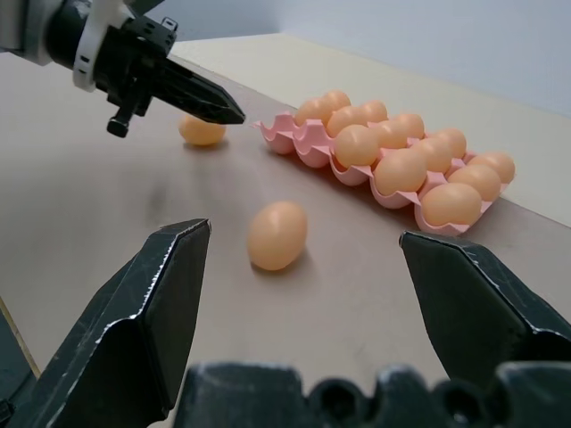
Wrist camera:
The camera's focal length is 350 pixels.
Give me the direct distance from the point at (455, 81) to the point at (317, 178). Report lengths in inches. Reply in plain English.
Somewhere around 19.8 inches.
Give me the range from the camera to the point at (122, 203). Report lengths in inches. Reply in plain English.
Around 11.3 inches.
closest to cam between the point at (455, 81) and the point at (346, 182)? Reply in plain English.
The point at (346, 182), it seems.
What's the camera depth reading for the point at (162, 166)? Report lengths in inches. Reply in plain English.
Depth: 13.5 inches.
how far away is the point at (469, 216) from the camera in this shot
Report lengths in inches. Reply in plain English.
Approximately 10.6 inches.
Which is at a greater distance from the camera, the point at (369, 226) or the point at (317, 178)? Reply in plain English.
the point at (317, 178)
